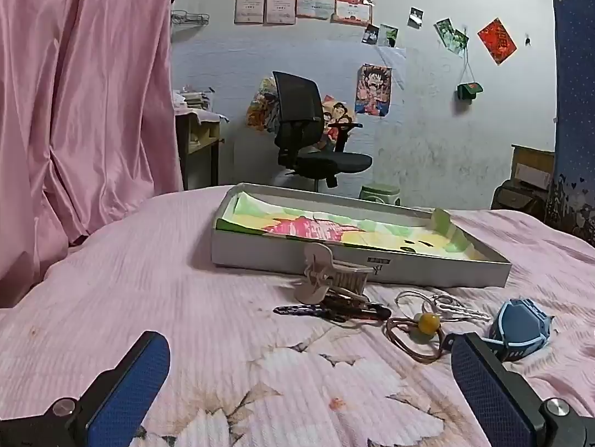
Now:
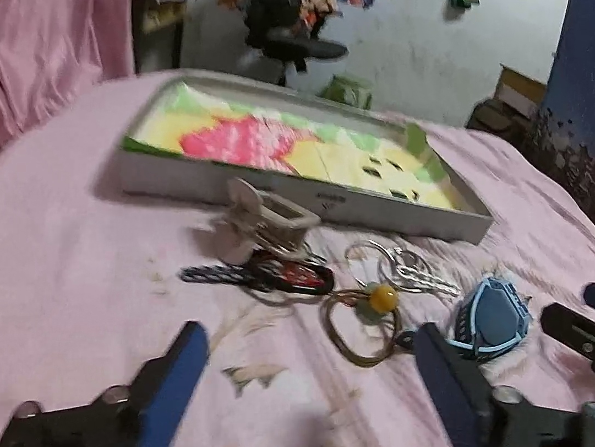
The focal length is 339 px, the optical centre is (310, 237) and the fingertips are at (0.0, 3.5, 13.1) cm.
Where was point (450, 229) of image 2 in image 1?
[477, 279]
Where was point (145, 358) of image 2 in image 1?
[262, 347]
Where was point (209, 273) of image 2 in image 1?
[296, 309]
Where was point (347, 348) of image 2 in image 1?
[406, 347]
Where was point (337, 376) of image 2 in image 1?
[401, 361]
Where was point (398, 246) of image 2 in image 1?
[436, 293]
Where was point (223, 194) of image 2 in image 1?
[298, 263]
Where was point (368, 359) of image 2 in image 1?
[424, 356]
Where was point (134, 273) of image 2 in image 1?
[239, 308]
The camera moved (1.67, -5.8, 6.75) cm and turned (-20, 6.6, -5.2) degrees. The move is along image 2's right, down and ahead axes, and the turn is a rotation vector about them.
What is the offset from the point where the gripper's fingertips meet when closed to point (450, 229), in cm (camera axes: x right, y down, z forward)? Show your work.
Same point in image 1: (477, 279)
Lens distortion: too large to triangulate
Estimated depth ≈ 29.8 cm
Right of the camera ≈ 13.0 cm
Down from the camera ≈ -0.8 cm
Offset = (right, down, depth) − fingertips = (13.0, -0.8, 29.8) − (0.0, 3.5, 13.1) = (13.0, -4.3, 16.7) cm
Between the fingers? no
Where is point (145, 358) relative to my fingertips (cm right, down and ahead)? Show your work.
Same point in image 1: (262, 347)
Lens distortion: too large to triangulate
Estimated depth ≈ 12.4 cm
Right of the camera ≈ -7.0 cm
Down from the camera ≈ 5.1 cm
Offset = (right, down, depth) − fingertips = (-7.0, 5.1, 12.4) − (0.0, 3.5, 13.1) = (-7.0, 1.6, -0.7) cm
Between the fingers? no
